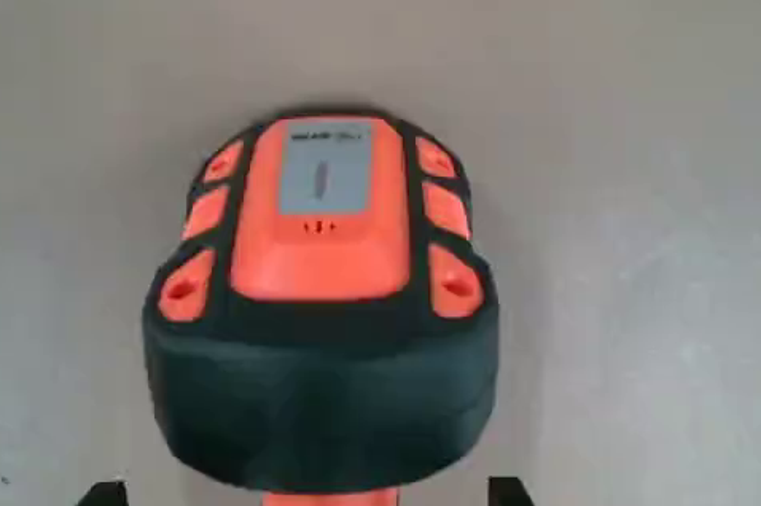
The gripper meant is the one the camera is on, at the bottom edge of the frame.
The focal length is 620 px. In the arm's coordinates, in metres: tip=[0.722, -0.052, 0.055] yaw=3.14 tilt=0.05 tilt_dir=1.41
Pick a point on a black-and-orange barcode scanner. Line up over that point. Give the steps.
Black-and-orange barcode scanner: at (319, 301)
Spot straight below the gripper: (313, 484)
Gap right in the picture ≈ 0.004 m
Gap up in the picture ≈ 0.056 m
Picture right, in the arm's axes = (cos(yaw), sin(yaw)) = (cos(3.14), sin(3.14)) = (-1.000, 0.002)
Picture up, in the arm's axes = (-sin(yaw), cos(yaw)) = (-0.002, -1.000)
Move = gap right × picture right + gap up × picture up = 0.004 × (-1.000, 0.002) + 0.056 × (-0.002, -1.000) = (-0.004, -0.056) m
Target = tip + move = (0.722, -0.052) + (-0.004, -0.056) = (0.718, -0.108) m
Length of the move = √((-0.004)² + (-0.056)²) = 0.056 m
Lined up before the move (within 0.02 m)? 0.056 ≥ 0.02, so no
